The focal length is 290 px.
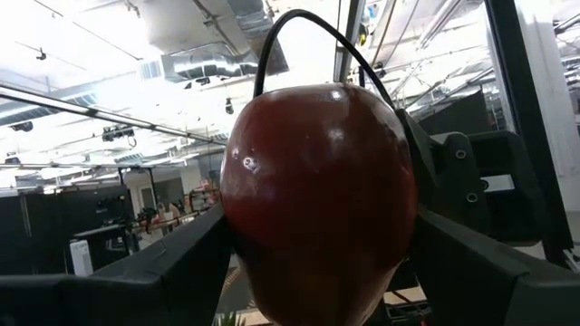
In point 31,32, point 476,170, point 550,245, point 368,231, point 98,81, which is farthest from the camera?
point 98,81

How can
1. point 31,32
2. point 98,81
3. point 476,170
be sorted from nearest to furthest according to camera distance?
point 476,170 → point 31,32 → point 98,81

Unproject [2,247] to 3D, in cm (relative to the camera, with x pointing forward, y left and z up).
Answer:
(332.8, 332.0, -93.7)

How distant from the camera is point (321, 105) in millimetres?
86

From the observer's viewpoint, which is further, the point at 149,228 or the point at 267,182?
the point at 149,228

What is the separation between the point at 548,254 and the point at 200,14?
335.8 cm

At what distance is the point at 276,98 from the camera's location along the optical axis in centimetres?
9.2

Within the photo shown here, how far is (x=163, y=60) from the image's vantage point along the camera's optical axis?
3.491 metres

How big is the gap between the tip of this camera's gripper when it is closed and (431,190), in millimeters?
54

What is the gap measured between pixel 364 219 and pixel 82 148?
5.565m

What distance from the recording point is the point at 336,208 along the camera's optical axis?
0.081m

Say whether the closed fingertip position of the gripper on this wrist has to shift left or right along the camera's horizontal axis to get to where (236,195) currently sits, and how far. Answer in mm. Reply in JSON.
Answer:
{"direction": "left", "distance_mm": 27}

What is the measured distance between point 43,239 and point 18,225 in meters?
0.308

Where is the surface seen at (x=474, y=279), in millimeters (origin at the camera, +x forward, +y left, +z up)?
(70, -44, -27)

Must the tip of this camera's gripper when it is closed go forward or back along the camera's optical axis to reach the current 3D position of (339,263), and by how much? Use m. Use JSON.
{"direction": "back", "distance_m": 0.026}

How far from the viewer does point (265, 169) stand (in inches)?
3.28

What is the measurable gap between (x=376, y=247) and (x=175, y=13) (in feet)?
11.299

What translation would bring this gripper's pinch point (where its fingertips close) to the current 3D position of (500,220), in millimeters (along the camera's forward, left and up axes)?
(36, -94, -8)

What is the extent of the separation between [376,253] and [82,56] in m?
4.099

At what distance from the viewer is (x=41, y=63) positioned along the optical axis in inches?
124.54

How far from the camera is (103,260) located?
3.621 m

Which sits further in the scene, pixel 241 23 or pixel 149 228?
pixel 149 228

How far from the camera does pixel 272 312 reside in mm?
94

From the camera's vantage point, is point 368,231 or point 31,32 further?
point 31,32

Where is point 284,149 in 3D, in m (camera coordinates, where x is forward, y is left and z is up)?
(0.083, 0.002, 0.004)

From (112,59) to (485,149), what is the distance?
4091mm

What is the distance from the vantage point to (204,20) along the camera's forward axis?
10.204ft
